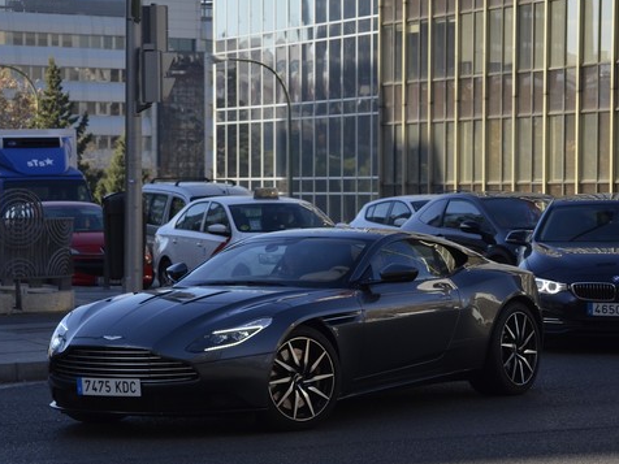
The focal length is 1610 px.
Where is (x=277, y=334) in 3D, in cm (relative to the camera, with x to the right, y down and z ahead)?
(-20, 63, 996)

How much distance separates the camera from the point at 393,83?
62.4m

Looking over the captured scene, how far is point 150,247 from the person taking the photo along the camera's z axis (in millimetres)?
27992

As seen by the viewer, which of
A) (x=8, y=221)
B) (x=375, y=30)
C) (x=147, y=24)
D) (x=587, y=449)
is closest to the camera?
(x=587, y=449)

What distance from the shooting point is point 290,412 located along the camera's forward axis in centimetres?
1004

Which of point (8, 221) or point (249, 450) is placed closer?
point (249, 450)

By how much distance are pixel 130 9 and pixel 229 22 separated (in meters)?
56.3

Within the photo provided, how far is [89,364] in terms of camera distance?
392 inches

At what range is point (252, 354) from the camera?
32.3 feet

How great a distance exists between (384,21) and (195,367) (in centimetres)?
5404

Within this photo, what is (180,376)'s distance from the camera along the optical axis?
9.71m

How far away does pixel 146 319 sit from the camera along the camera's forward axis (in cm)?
1003

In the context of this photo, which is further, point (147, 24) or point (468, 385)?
point (147, 24)

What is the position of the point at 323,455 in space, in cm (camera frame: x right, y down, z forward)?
(8, 127, 914)

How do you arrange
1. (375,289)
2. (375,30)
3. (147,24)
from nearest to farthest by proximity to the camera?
1. (375,289)
2. (147,24)
3. (375,30)

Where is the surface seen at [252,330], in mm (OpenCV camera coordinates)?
(-348, 608, 9928)

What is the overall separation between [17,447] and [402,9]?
53.4 metres

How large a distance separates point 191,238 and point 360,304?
14.4 meters

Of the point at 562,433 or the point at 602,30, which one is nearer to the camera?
the point at 562,433

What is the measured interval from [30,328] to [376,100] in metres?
46.3

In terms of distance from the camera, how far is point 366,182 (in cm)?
6408

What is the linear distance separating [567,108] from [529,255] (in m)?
38.8

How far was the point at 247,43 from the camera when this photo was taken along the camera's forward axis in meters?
71.0
